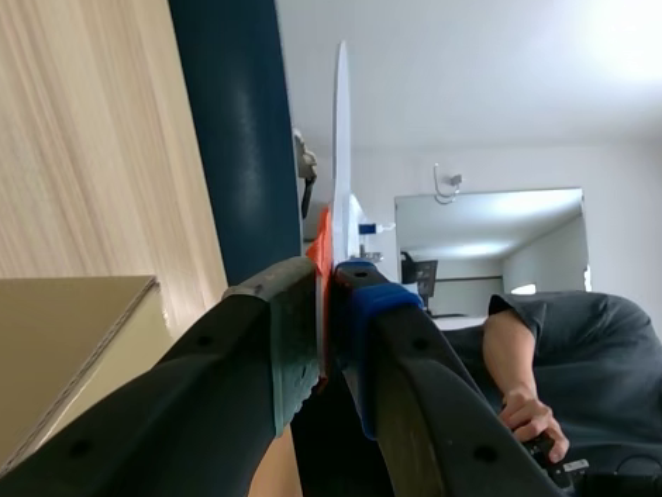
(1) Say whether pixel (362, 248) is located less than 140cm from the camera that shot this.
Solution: No
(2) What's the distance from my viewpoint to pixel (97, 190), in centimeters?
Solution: 36.0cm from the camera.
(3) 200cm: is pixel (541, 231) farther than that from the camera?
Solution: Yes
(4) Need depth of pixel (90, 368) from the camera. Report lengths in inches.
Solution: Looks like 6.1in.
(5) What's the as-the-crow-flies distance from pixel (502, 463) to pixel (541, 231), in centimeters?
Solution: Estimated: 297.1cm.
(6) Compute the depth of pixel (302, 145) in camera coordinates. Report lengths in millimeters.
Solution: It's about 2240mm away.
